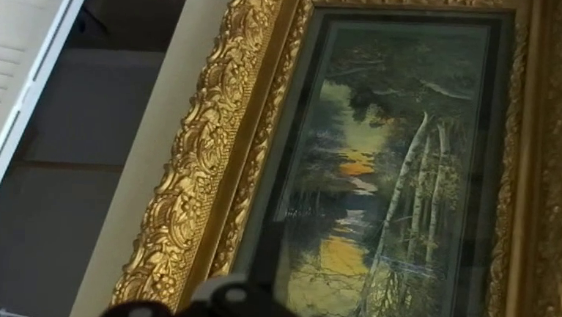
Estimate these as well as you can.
The point at 355,210 is how far from the camera? [inches] Round it. Leave out the unit. -> 16
Tell me whether the point at 352,99 is closer to the camera than the point at 426,305. (yes/no) -> no
Let me know the depth of the point at 541,214. [inches] Round it. Leave out the unit. -> 13
In this picture, how far from the camera is the point at 426,23? [inches] Round it. Leave out the unit. -> 18
